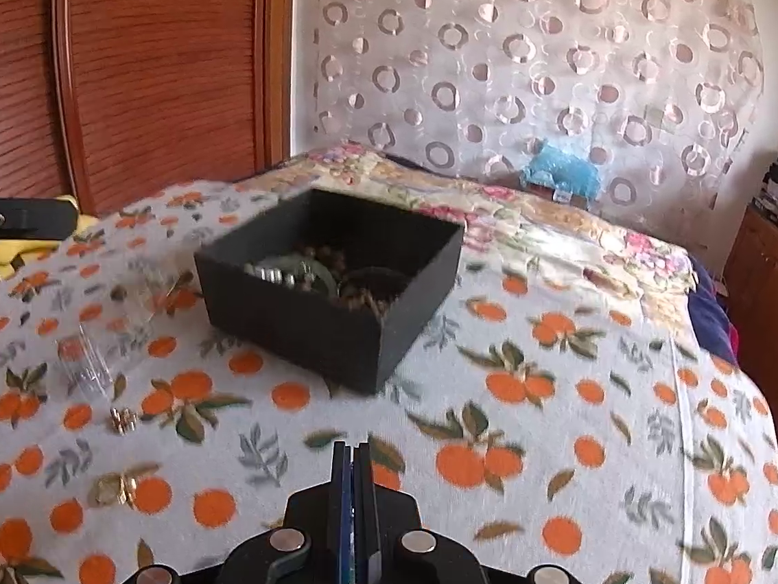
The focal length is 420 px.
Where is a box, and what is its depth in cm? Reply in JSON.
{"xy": [355, 349], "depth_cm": 21.3}
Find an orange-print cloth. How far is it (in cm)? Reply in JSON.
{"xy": [549, 423], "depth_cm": 21.9}
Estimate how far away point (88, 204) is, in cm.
82.3
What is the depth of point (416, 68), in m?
1.729
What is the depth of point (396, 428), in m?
0.217
